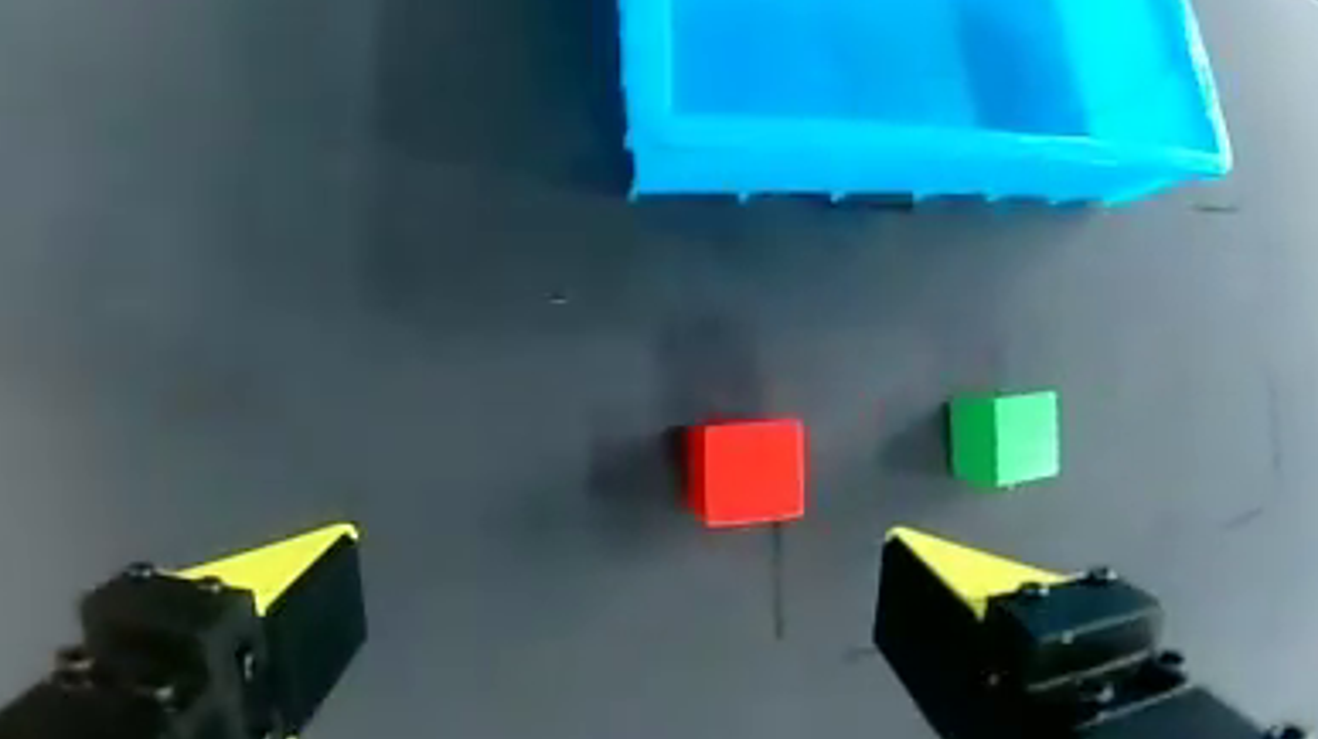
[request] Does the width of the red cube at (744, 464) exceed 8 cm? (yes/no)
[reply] no
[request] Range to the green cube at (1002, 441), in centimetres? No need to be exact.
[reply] Looking through the camera, the green cube at (1002, 441) is about 21 cm away.
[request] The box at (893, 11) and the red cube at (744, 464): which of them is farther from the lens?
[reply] Checking the box at (893, 11) against the red cube at (744, 464), the farther from the camera turns out to be the box.
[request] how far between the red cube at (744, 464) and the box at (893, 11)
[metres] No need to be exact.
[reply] The vector from the red cube at (744, 464) to the box at (893, 11) has a length of 0.19 m.
